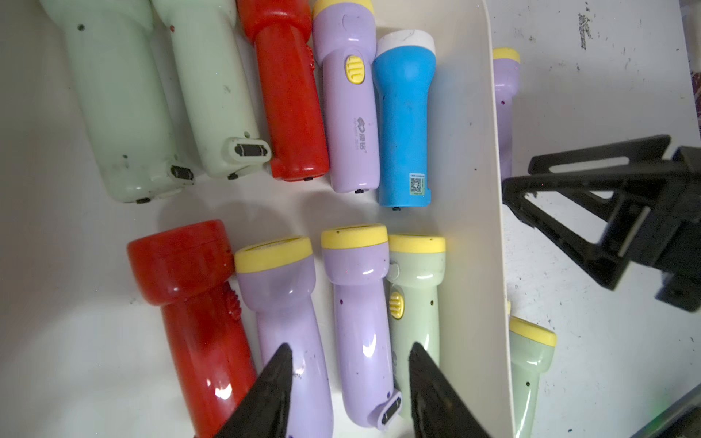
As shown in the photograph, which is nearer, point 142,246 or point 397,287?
point 142,246

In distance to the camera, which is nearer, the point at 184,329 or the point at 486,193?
the point at 184,329

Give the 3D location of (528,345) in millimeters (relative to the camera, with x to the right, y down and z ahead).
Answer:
(147, 101, 201)

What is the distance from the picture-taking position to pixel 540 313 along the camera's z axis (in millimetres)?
262

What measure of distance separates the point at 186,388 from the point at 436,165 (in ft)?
0.67

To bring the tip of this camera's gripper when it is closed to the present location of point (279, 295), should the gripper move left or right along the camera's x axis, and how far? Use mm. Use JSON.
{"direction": "left", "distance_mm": 39}

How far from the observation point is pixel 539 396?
254 mm

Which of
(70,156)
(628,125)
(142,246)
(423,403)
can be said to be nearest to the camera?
(423,403)

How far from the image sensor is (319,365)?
0.15 m

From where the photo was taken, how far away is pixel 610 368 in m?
0.29

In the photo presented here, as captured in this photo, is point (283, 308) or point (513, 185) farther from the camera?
point (513, 185)

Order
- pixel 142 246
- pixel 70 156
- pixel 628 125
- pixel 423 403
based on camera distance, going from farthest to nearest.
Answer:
pixel 628 125, pixel 70 156, pixel 142 246, pixel 423 403

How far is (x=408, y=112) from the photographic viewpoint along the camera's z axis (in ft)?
0.58

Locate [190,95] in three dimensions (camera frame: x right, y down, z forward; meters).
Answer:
(-0.087, -0.061, 0.135)

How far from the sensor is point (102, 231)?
5.65 inches

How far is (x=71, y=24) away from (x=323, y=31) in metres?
0.13

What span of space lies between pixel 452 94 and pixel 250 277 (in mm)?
175

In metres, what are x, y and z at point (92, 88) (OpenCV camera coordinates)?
(-0.124, -0.057, 0.118)

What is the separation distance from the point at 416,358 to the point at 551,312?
0.27m

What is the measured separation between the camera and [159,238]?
0.12 m

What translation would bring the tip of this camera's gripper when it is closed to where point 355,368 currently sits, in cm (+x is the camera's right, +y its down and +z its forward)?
(0.4, 4.0, 5.8)

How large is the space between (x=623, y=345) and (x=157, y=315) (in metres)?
0.49

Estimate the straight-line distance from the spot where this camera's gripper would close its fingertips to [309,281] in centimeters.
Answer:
5.7

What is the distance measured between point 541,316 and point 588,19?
1.215 ft

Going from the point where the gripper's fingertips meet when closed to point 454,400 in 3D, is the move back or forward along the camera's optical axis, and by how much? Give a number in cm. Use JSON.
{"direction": "back", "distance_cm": 2.8}

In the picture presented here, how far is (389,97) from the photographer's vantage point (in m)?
0.18

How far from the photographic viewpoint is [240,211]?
16.9 centimetres
